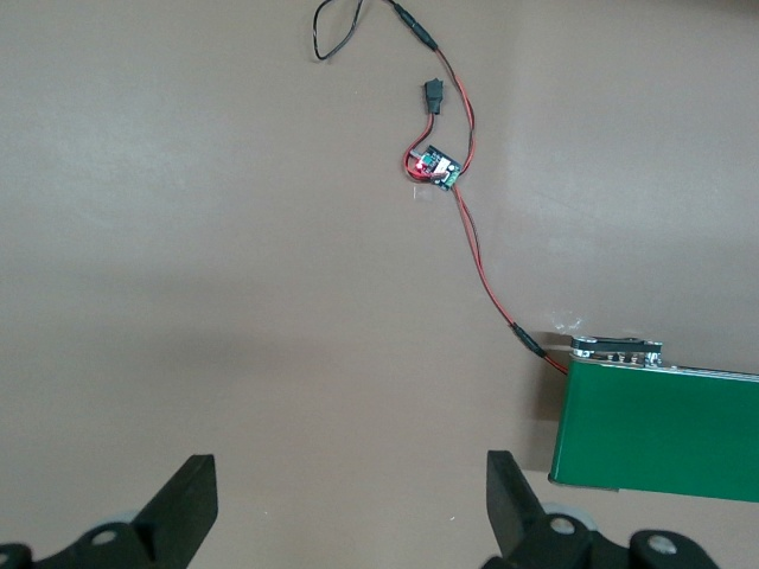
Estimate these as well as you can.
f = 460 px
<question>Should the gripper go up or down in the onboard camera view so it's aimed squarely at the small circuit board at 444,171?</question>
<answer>up</answer>
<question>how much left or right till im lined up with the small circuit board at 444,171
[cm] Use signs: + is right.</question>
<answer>8.2</answer>
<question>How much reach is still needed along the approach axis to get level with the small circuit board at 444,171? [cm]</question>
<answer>40.2</answer>
